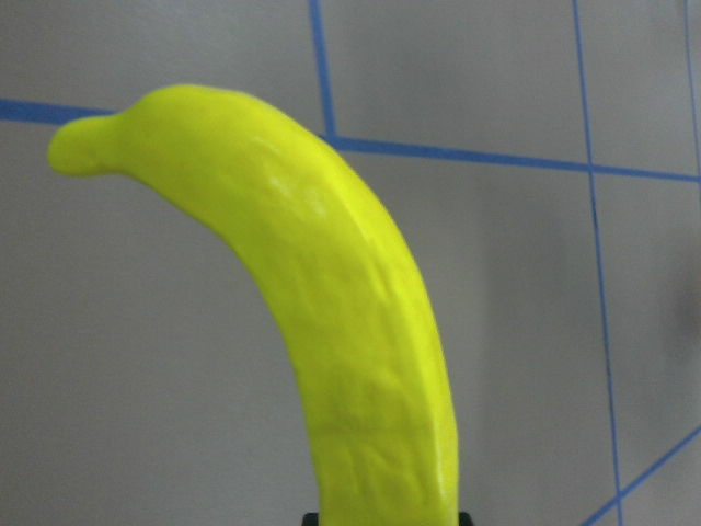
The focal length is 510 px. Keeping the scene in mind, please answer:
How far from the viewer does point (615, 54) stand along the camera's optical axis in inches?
24.80

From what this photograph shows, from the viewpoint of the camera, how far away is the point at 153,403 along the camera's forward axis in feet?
0.899

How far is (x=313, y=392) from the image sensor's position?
0.121 metres

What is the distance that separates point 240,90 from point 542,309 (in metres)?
0.355

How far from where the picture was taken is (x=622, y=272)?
61.3 centimetres

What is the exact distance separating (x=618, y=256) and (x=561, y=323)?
0.495 feet

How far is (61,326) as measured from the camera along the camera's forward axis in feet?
0.818

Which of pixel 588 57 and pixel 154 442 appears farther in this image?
pixel 588 57

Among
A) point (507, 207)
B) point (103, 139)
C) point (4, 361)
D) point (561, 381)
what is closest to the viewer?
point (103, 139)

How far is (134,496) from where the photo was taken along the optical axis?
265mm

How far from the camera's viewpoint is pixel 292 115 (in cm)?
33.6

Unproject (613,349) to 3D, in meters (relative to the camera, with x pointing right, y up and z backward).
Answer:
(0.305, -0.097, -0.589)

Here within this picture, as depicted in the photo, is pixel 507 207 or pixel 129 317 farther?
pixel 507 207

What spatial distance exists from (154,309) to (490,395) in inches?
11.77

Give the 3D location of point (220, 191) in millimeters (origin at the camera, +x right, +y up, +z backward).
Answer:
(-31, 17, -120)

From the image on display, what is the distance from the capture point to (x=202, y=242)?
11.60 inches

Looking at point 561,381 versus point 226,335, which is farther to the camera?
point 561,381

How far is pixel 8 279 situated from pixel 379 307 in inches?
8.14

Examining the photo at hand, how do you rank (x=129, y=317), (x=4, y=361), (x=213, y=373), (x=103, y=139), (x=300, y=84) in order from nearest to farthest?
(x=103, y=139), (x=4, y=361), (x=129, y=317), (x=213, y=373), (x=300, y=84)

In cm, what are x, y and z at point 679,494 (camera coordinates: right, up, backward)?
(44.1, -30.7, -67.6)

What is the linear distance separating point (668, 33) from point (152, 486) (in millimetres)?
875

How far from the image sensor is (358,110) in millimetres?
371

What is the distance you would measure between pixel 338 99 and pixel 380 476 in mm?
296
